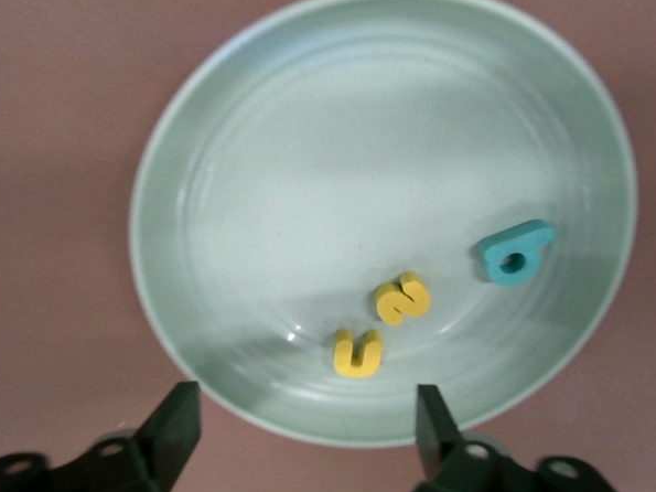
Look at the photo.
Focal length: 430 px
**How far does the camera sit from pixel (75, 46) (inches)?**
about 6.1 in

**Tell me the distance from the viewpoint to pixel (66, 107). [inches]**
about 6.4 in

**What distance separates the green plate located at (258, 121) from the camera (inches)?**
about 6.5 in

